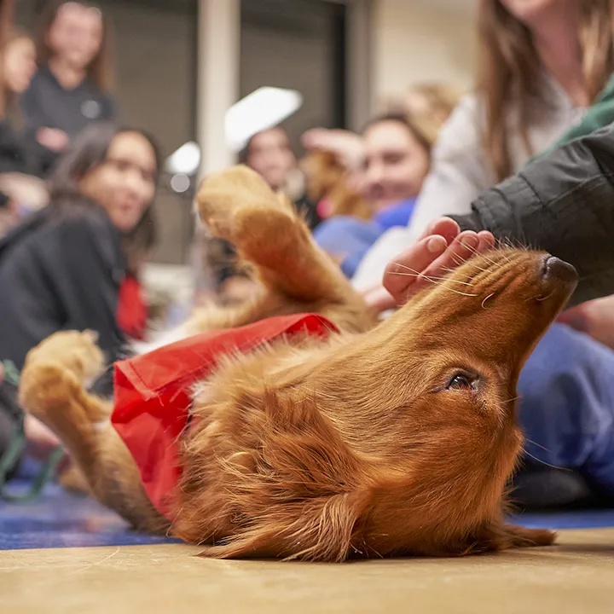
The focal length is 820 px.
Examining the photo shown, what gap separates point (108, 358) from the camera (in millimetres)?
2518

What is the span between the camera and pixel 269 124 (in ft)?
23.6

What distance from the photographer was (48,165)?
216 inches

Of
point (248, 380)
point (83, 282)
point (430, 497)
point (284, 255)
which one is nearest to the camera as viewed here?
point (430, 497)

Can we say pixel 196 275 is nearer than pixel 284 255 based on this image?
No

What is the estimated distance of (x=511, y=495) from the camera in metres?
1.59

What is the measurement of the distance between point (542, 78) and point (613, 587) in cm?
202

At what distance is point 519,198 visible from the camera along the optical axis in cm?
148

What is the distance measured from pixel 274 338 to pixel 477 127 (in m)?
1.47

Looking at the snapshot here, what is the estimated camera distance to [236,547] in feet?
3.84

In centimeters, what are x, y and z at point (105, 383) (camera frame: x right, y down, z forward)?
(-54, 20, 217)

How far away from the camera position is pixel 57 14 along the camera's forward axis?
5727mm

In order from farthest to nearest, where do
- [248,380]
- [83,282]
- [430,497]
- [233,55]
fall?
[233,55] > [83,282] > [248,380] > [430,497]

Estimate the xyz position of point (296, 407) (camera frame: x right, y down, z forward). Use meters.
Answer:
(-0.02, 0.16, 1.26)

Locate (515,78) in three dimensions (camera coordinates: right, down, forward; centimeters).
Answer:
(67, -73, 260)

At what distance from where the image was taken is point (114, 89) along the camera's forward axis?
6551 millimetres

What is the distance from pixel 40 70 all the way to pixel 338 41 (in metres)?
2.97

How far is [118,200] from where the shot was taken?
13.1 feet

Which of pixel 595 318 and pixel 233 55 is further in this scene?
pixel 233 55

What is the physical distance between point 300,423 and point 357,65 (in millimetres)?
6727

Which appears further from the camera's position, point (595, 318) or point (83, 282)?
point (83, 282)

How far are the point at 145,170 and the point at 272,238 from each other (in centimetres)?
254

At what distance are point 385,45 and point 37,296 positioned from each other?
197 inches
